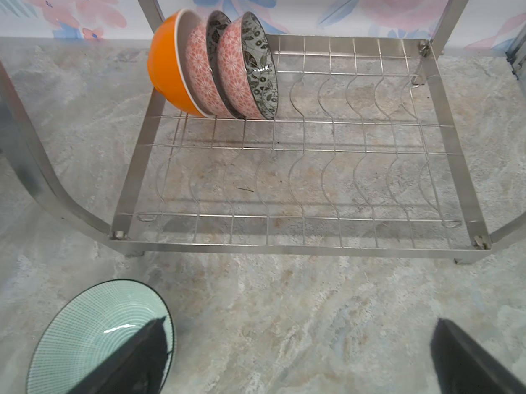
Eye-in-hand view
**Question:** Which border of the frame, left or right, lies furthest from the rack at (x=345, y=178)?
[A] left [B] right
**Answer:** A

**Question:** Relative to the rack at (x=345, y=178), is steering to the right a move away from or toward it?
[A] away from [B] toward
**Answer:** B

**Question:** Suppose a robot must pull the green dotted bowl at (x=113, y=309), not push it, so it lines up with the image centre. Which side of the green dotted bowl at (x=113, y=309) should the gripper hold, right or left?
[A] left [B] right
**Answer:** B

